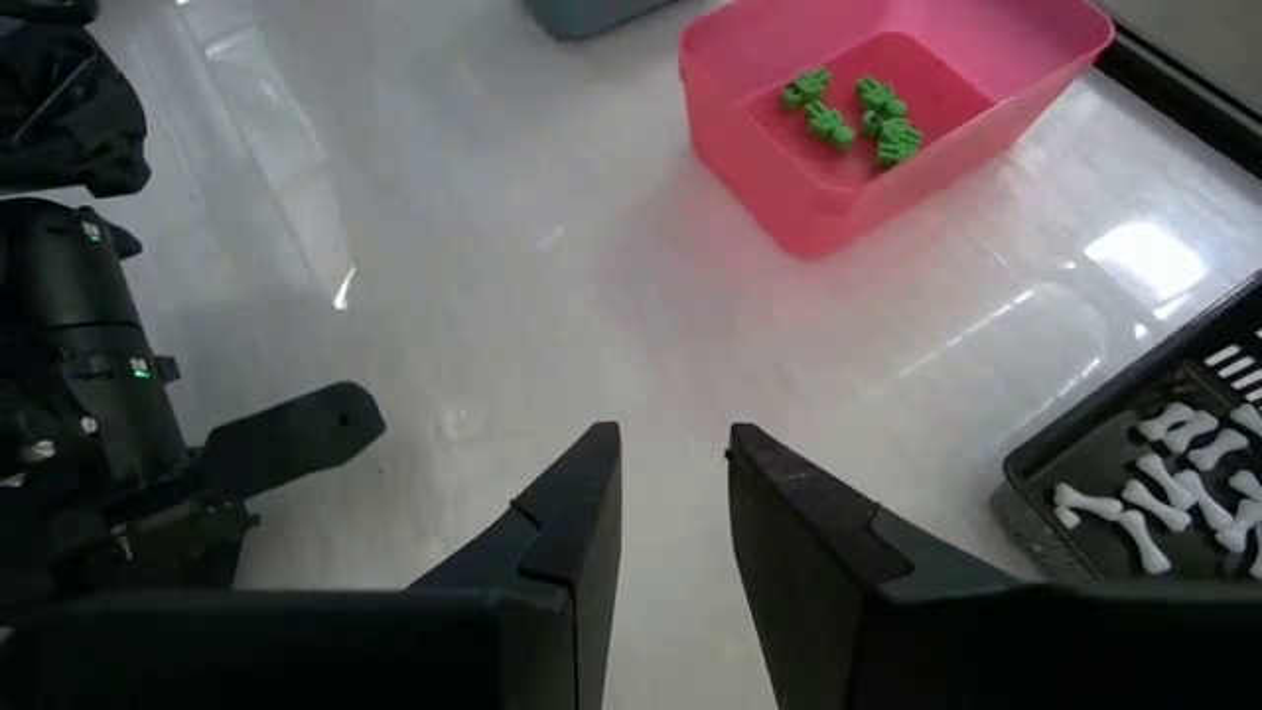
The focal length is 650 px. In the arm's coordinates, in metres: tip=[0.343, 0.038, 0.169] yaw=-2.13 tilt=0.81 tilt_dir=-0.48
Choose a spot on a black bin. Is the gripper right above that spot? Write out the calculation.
Black bin: pixel (1164, 474)
Where the gripper would land: (690, 583)
Gap right in the image: about 0.204 m
Gap up in the image: about 0.043 m
Image right, in the arm's axes = (cos(yaw), sin(yaw)) = (cos(-2.13), sin(-2.13)) = (-0.531, -0.848)
Image up, in the arm's axes = (-sin(yaw), cos(yaw)) = (0.848, -0.531)
Move = gap right * image right + gap up * image up = 0.204 * (-0.531, -0.848) + 0.043 * (0.848, -0.531) = (-0.072, -0.196) m
Goal = tip + move = (0.343, 0.038) + (-0.072, -0.196) = (0.271, -0.158) m
Length of the move = sqrt((-0.072)^2 + (-0.196)^2) = 0.209 m
Lined up (within 0.02 m)? 0.209 >= 0.02, so no
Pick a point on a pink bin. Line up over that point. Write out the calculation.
Pink bin: pixel (890, 109)
Where the gripper would land: (690, 583)
Gap right in the image: about 0.121 m
Gap up in the image: about 0.249 m
Image right, in the arm's axes = (cos(yaw), sin(yaw)) = (cos(-2.13), sin(-2.13)) = (-0.531, -0.848)
Image up, in the arm's axes = (-sin(yaw), cos(yaw)) = (0.848, -0.531)
Move = gap right * image right + gap up * image up = 0.121 * (-0.531, -0.848) + 0.249 * (0.848, -0.531) = (0.147, -0.235) m
Goal = tip + move = (0.343, 0.038) + (0.147, -0.235) = (0.490, -0.197) m
Length of the move = sqrt(0.147^2 + (-0.235)^2) = 0.277 m
Lined up before moving (within 0.02 m)? 0.277 >= 0.02, so no
